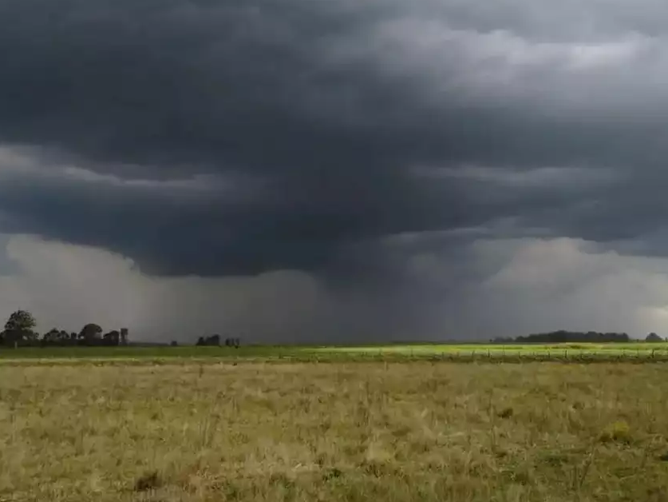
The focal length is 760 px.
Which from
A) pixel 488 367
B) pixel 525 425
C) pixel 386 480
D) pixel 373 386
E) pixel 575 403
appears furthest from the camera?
pixel 488 367

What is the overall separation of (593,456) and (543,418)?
27.1 feet

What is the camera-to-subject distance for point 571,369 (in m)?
60.1

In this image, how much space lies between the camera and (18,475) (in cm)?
1836

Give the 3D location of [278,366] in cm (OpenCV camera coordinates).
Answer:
(-508, 1062, 7086)

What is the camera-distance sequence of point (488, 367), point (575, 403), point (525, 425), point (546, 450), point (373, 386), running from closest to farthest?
point (546, 450)
point (525, 425)
point (575, 403)
point (373, 386)
point (488, 367)

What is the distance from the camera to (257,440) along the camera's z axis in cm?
2309

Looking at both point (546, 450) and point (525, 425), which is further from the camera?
point (525, 425)

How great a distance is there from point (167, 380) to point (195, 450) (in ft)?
97.0

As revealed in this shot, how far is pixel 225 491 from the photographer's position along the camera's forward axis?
50.9 feet

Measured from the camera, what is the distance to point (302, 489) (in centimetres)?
1550

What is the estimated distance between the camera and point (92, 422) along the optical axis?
2774cm

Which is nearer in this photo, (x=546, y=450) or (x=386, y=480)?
(x=386, y=480)

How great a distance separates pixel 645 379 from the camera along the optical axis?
45936 mm

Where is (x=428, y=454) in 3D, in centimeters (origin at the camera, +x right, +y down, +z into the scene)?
(249, 531, 1984)

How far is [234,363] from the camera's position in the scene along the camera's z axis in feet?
261

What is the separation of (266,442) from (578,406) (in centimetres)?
1466

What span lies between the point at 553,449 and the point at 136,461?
435 inches

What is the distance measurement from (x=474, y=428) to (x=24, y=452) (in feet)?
44.7

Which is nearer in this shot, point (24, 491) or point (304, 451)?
point (24, 491)

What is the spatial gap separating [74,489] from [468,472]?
28.0 feet

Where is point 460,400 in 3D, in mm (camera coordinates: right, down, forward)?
(5741, 6815, 34435)

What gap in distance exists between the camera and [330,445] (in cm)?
2151
